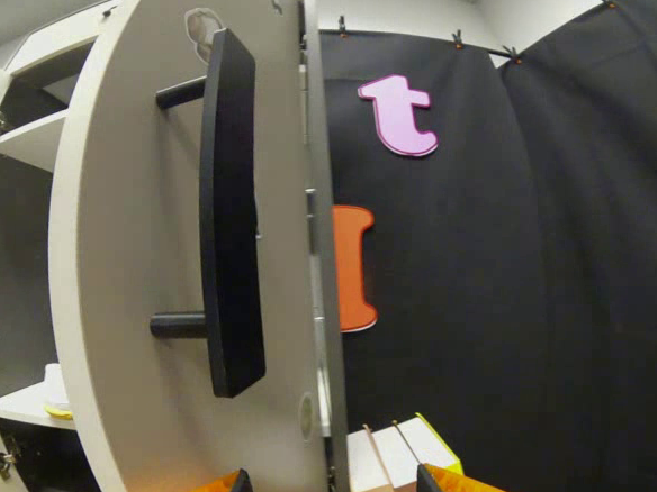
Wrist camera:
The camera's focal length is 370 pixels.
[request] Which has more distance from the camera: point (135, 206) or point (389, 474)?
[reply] point (389, 474)
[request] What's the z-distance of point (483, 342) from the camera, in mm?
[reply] about 816 mm
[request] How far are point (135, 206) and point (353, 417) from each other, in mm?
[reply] about 808 mm
